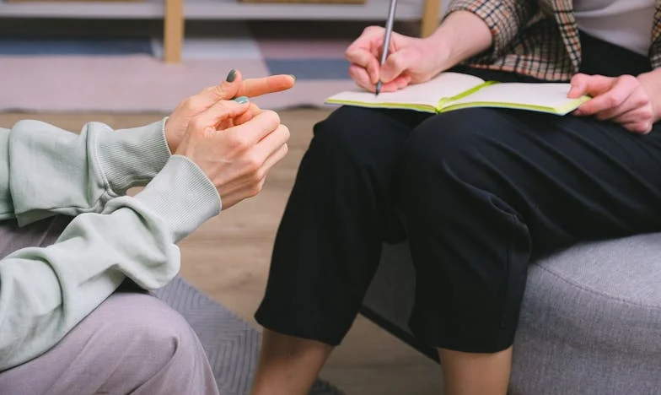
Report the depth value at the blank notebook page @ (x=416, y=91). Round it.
173 cm, roughly.
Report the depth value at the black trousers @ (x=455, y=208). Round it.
159 cm, roughly.
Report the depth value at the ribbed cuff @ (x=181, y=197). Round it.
135 cm, roughly.
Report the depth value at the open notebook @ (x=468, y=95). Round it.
171 cm, roughly.
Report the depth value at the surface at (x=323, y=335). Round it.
168 cm, roughly.
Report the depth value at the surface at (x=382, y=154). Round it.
168 cm, roughly.
